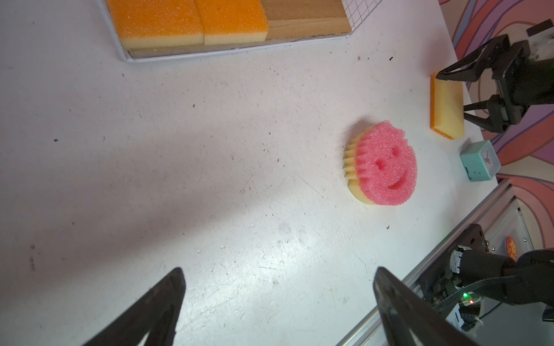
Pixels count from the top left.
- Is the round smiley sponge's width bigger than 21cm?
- no
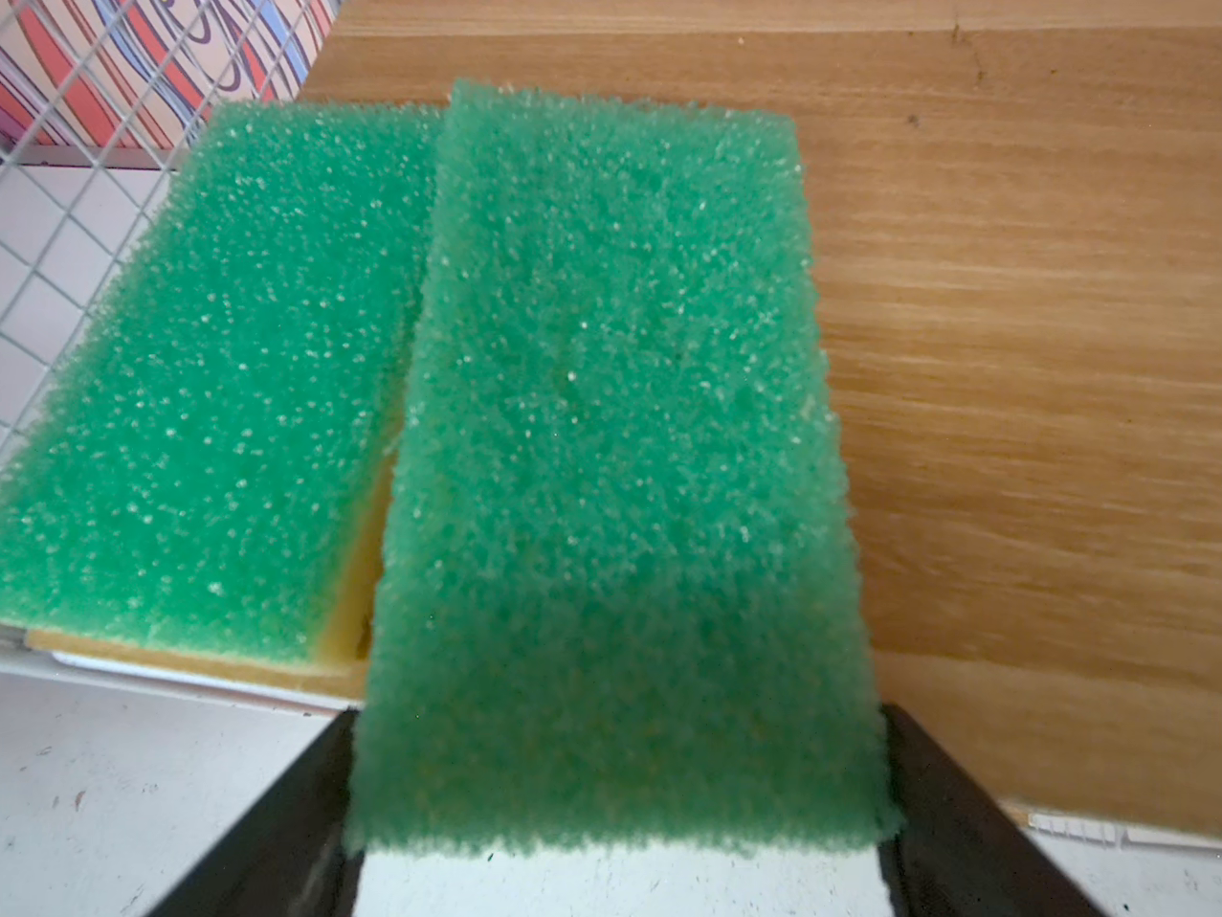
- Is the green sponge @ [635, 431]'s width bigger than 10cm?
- no
